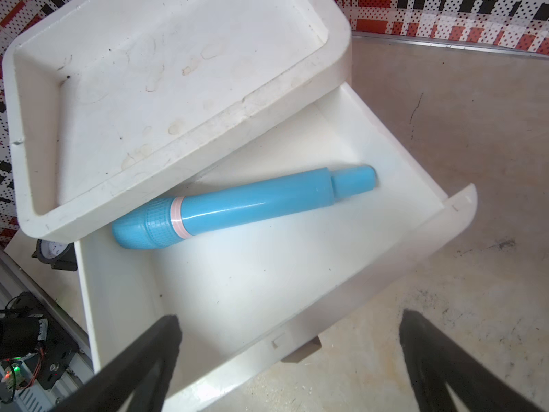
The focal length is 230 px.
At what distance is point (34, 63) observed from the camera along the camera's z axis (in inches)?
9.24

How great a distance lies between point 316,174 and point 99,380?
0.539 feet

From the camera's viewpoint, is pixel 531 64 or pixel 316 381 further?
pixel 531 64

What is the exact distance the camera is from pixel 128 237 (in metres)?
0.217

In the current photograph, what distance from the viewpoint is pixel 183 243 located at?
23.8 cm

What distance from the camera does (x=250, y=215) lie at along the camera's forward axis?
200mm

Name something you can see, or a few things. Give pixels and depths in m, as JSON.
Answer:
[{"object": "cabinet", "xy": [169, 71], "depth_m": 0.209}, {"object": "drawer microphone", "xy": [251, 203], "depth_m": 0.197}]

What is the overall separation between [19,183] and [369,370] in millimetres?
398

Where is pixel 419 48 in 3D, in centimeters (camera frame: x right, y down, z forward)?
(28.4, -28.6, 42.9)

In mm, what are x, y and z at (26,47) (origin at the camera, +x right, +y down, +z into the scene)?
(-234, -140, 229)

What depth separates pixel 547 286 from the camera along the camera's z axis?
0.264 metres

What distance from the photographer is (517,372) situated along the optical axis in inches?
9.85

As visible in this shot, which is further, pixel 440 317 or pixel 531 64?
pixel 531 64

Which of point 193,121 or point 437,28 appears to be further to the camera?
point 437,28

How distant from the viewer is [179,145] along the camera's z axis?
165mm

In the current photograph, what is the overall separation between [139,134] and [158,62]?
2.82 inches

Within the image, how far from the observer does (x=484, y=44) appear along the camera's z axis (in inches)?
15.91

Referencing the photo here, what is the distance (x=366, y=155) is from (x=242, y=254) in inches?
5.41
